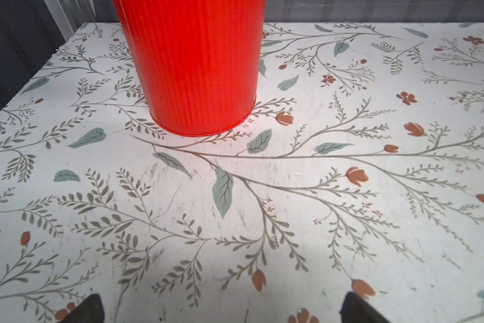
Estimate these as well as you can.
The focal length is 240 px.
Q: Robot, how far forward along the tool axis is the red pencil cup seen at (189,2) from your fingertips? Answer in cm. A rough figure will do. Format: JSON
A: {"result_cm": 10}
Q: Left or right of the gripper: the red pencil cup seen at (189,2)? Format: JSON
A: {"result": "left"}
